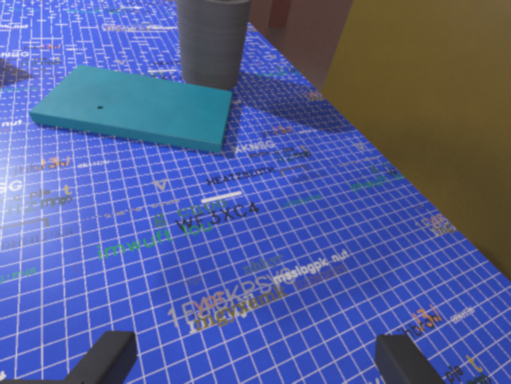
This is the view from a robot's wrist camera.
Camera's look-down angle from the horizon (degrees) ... 47
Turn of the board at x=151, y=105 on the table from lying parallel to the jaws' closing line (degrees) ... 2
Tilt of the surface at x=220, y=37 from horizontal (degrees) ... 88
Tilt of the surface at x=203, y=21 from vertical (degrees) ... 2
